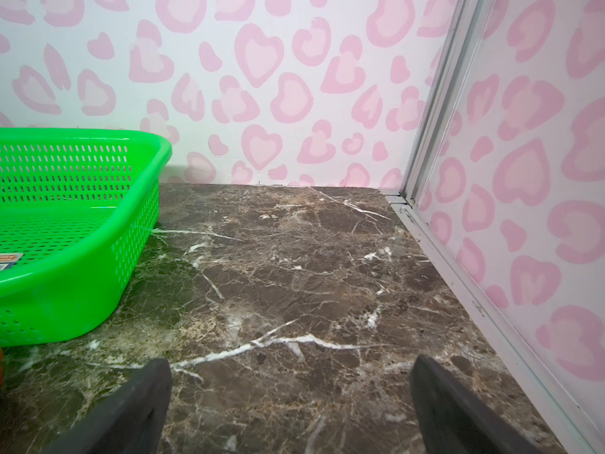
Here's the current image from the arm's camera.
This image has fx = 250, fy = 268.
Input: How far apart, point to point, are the surface at (207, 283) and the surface at (401, 103)?
Output: Approximately 41.7 centimetres
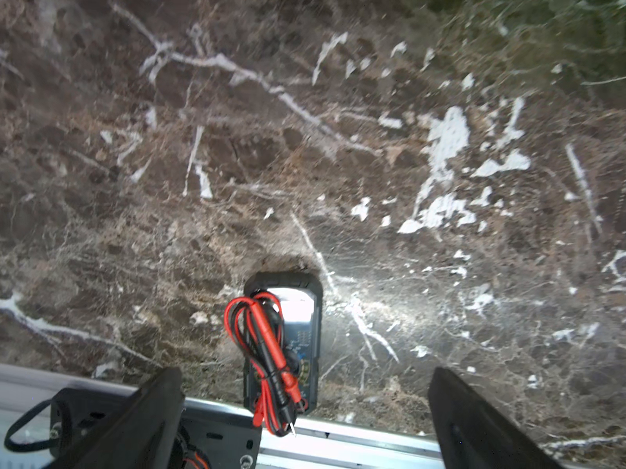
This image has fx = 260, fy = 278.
Input: How far apart, point to point, are the surface at (9, 357) and the surface at (28, 124)?
Output: Approximately 20.3 centimetres
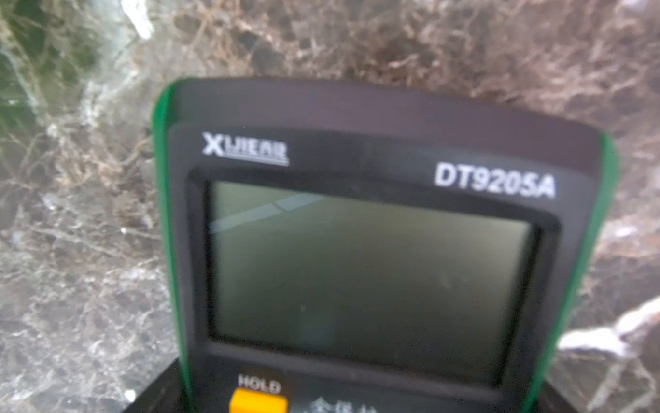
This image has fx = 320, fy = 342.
Input: How far apart, point to point, are the surface at (168, 26) and the surface at (600, 106)?
Output: Approximately 10.5 centimetres
